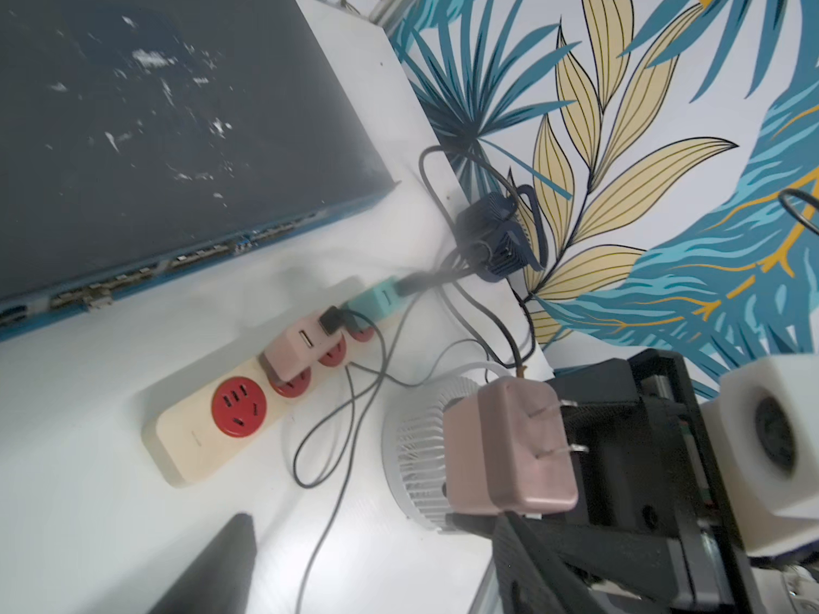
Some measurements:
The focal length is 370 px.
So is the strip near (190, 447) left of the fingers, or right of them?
Left.
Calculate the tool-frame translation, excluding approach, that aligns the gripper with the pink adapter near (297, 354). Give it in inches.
1.8 inches to the left, 1.3 inches down.
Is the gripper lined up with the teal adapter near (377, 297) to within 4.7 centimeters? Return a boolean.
True
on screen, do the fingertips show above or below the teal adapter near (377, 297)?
Below.
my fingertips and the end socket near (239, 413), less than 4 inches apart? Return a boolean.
False
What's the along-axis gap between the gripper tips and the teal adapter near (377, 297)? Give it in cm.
20.7 centimeters.
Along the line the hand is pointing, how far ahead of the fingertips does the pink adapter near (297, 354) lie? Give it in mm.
133 millimeters.
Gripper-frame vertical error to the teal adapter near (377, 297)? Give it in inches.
1.1 inches down.
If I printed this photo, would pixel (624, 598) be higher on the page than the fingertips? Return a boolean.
False.
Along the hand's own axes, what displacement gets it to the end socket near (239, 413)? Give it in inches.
3.4 inches to the left, 2.7 inches down, 4.9 inches forward.
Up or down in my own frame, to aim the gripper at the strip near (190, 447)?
Down.
